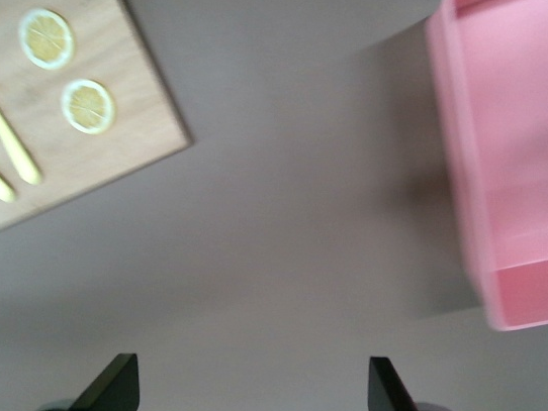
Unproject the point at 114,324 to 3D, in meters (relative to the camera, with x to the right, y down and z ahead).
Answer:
(-0.226, 0.170, 0.552)

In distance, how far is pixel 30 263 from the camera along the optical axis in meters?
0.54

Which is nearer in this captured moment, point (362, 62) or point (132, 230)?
point (362, 62)

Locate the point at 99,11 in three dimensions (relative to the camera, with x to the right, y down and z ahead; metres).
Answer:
(-0.182, -0.202, 0.417)

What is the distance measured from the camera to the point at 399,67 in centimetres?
41.1

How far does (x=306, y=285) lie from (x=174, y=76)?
0.968 feet

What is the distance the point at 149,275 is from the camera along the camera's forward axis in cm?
52.1

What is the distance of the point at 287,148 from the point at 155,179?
16.6cm

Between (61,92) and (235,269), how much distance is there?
288 millimetres

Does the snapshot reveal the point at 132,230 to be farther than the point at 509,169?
Yes

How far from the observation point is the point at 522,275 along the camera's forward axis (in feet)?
1.45

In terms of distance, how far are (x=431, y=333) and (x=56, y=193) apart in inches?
20.03

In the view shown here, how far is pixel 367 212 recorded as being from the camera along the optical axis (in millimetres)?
462

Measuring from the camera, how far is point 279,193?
1.531ft

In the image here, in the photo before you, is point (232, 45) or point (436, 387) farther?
point (436, 387)

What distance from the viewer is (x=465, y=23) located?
390mm

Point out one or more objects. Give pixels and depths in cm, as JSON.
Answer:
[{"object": "bin", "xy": [524, 181], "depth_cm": 42.8}]

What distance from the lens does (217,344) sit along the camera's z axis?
0.54m
